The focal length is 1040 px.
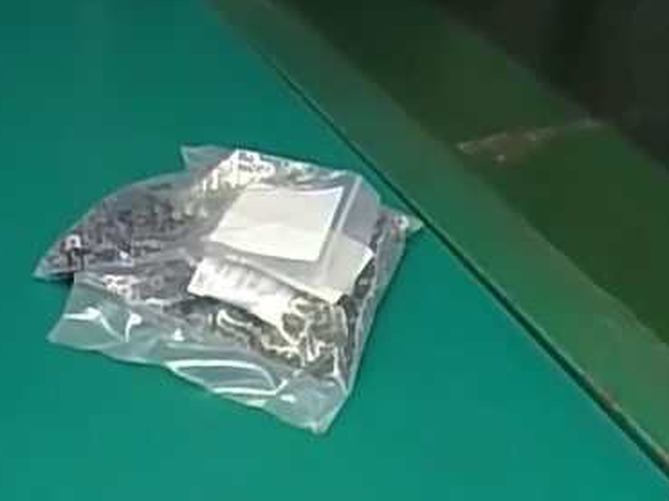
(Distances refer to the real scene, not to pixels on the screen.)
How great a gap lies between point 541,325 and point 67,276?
0.735 feet

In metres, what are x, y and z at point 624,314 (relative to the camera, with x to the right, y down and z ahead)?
(0.142, 0.031, 0.506)

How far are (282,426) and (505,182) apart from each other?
0.970 ft

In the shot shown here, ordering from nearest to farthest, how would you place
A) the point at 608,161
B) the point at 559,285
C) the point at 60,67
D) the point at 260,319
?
the point at 260,319 < the point at 559,285 < the point at 608,161 < the point at 60,67

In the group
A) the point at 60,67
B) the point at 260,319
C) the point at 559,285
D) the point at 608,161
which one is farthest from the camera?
the point at 60,67

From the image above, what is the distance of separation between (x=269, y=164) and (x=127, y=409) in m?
0.145

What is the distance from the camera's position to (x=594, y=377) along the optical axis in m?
0.473

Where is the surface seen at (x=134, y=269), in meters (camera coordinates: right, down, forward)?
(-0.090, 0.009, 0.472)

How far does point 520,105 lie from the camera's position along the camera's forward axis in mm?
907

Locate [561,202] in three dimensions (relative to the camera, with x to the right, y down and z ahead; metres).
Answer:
(0.158, -0.033, 0.722)

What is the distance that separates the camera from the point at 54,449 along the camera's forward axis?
1.571 ft

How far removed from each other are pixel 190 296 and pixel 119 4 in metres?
0.382

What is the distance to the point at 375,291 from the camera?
0.492m

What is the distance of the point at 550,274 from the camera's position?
519mm

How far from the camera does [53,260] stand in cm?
48.7

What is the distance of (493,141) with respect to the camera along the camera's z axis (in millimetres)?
667

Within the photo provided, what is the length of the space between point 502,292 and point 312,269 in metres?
0.107

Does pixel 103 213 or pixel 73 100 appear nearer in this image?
pixel 103 213

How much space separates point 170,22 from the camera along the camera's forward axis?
0.782m

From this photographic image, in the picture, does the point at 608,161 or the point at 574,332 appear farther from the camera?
the point at 608,161

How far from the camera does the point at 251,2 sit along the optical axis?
0.817 meters

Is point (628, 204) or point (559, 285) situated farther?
point (628, 204)

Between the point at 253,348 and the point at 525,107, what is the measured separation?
528mm
